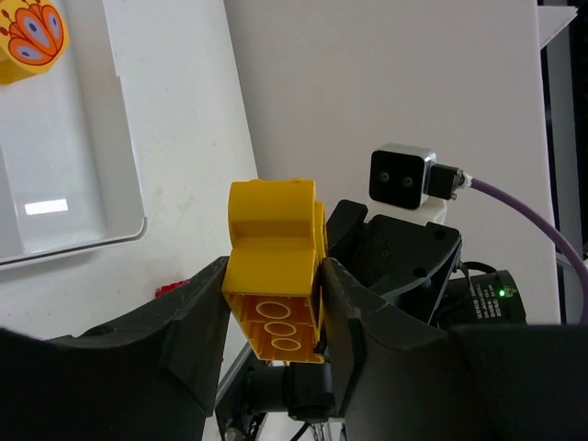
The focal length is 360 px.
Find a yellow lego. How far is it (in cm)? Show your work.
Location: (277, 218)
Opposite edges: (226, 269), (317, 271)
Size in pixels = √((317 − 226)² + (271 − 269)²) = 91 px
Actual size ≈ 3.2 cm
Depth = focal length × actual size / size in pixels = 360 × 3.2 / 91 = 12.7 cm
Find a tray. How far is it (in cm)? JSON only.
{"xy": [70, 188], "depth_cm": 27.1}
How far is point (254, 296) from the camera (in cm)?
13.4
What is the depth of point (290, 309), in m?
0.132
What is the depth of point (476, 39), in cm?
63.8
